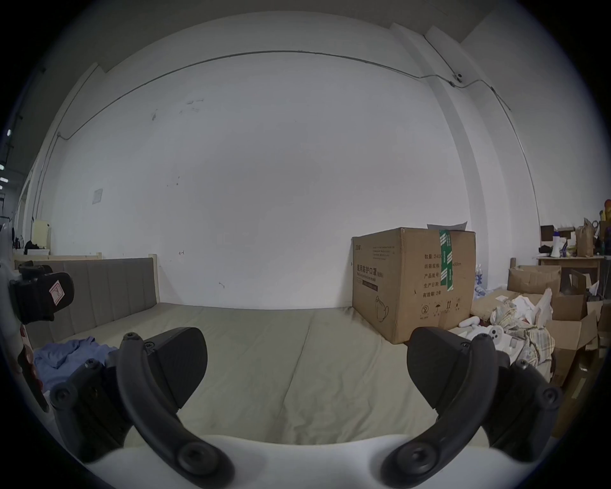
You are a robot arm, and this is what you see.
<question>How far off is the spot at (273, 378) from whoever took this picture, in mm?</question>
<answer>456 millimetres</answer>
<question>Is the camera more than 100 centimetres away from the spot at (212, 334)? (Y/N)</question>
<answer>N</answer>
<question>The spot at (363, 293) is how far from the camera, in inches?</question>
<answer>41.0 inches</answer>
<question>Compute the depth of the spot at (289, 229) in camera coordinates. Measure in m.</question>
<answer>1.226 metres</answer>
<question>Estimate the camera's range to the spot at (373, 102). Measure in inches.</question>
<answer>52.8 inches</answer>
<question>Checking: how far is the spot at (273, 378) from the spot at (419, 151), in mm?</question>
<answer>1991 millimetres</answer>
